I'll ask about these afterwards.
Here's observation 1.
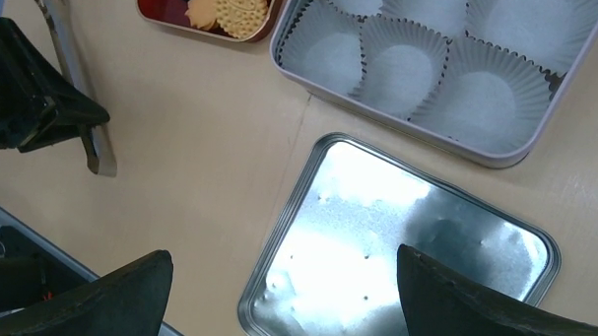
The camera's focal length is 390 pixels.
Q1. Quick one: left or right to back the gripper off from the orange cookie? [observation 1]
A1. right

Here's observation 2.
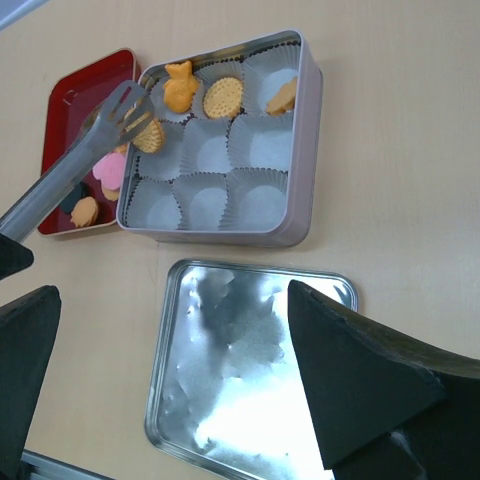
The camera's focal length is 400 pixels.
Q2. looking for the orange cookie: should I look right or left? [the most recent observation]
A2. left

